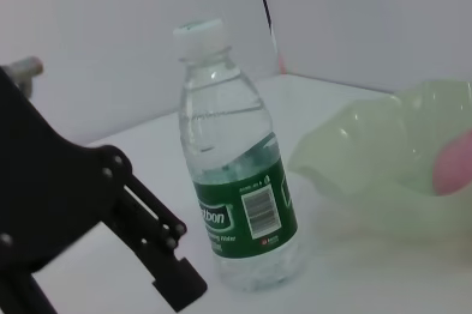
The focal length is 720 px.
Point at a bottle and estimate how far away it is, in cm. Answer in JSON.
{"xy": [225, 121], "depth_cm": 44.7}
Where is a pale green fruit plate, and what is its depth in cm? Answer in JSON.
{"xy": [366, 159], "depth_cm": 59.0}
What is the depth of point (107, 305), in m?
0.50
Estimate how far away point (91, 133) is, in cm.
89.0
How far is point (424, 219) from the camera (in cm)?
46.3
